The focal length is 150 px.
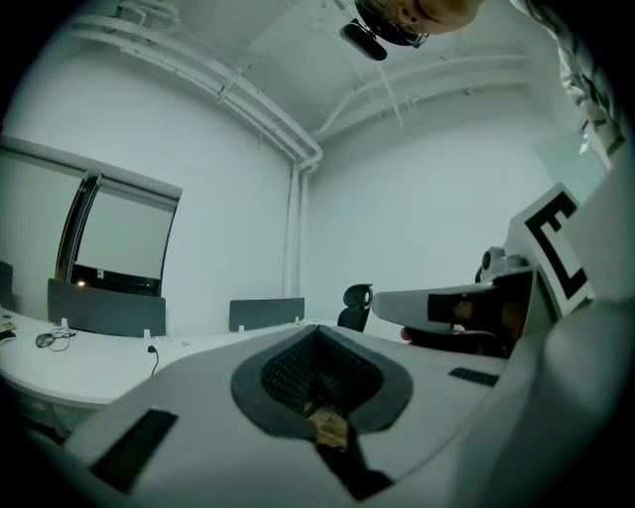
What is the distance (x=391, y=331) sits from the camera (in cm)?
119.1

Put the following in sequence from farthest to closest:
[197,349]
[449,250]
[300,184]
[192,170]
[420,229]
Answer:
[300,184]
[420,229]
[449,250]
[192,170]
[197,349]

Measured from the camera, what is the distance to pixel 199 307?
855mm

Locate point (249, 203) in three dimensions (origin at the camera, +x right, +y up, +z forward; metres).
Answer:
(-0.639, 0.466, 1.308)

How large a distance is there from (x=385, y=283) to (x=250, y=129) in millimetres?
2224

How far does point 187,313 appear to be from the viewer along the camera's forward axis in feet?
2.54

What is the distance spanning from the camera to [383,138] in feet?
5.15

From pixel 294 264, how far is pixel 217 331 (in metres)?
0.98

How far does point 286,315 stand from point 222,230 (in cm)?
92.1

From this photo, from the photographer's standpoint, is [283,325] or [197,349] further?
[283,325]

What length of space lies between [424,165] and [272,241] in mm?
1794

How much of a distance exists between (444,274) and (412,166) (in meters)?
1.16

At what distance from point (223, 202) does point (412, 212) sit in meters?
1.71

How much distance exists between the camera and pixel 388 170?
1481 millimetres

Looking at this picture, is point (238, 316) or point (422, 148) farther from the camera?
point (422, 148)

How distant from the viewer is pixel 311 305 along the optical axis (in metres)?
1.64

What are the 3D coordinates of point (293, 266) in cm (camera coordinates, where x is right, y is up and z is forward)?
(-26.0, -14.3, 159.9)

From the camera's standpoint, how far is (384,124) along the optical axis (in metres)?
1.59

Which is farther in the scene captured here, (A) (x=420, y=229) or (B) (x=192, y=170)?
(A) (x=420, y=229)

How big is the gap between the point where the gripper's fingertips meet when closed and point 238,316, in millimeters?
1112

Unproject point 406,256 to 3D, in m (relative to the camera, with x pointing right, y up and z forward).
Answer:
(0.818, -0.030, 1.262)

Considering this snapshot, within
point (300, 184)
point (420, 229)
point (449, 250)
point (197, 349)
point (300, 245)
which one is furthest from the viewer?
point (300, 184)

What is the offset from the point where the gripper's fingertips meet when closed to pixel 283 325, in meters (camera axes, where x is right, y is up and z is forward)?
(-0.312, -0.599, 1.138)

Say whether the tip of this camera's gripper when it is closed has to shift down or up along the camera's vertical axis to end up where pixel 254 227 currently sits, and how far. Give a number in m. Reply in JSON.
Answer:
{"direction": "up", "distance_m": 0.292}

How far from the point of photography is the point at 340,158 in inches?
74.65

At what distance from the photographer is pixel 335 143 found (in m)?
2.01

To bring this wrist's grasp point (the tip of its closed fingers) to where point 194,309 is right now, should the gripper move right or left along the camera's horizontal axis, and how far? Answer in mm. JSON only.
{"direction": "left", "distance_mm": 845}
